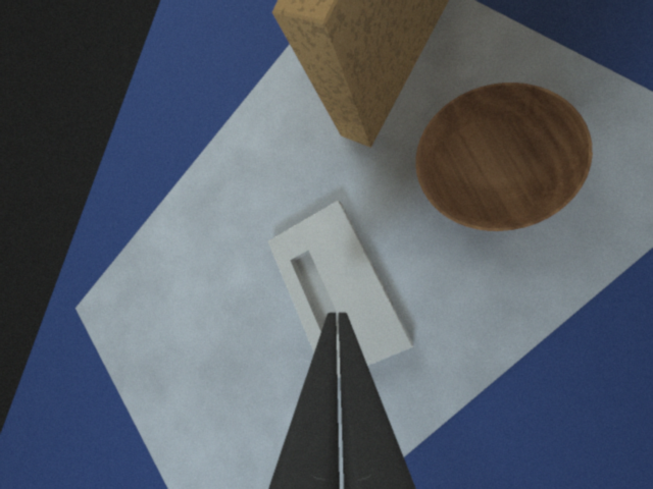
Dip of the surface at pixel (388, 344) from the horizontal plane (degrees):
0 deg
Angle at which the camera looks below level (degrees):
70 deg
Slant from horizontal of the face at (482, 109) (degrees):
61 deg
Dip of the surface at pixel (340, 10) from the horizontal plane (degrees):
90 deg
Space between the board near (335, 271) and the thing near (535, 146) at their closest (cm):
4 cm
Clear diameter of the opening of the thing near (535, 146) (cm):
7 cm
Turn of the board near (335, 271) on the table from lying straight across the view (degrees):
64 deg
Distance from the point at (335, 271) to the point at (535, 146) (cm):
12 cm
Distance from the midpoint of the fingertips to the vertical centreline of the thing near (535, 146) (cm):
10 cm
